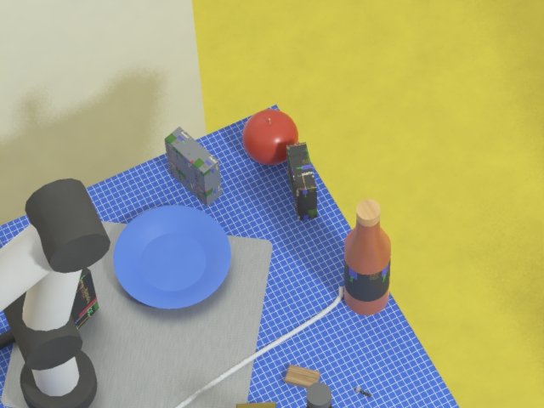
In this picture, how far from the camera is the block at <301, 376>? Reply in plain English. -> It's about 2.66m away.
How far is it from the block at <301, 376> over to the bottle at <367, 262>? Reply in plain English. -> I'd say 0.19m.
What distance is the box at <193, 166> from the camera at? Reply in plain English. -> 2.74m.
Let me know whether the bottle at <367, 262> is farther from the camera than 1m. -> Yes.
